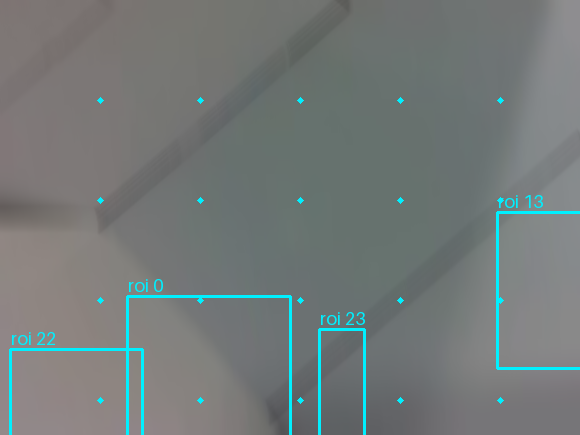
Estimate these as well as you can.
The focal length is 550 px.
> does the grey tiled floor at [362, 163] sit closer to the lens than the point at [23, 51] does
No
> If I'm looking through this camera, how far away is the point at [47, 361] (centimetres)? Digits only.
44
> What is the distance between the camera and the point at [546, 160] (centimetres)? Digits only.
85
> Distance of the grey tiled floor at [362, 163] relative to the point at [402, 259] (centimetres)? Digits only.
16
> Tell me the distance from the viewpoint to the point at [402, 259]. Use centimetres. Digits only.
84
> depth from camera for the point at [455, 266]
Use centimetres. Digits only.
84
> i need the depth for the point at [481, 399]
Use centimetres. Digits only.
84
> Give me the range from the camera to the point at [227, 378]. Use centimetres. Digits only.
80
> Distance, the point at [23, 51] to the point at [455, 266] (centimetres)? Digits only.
65
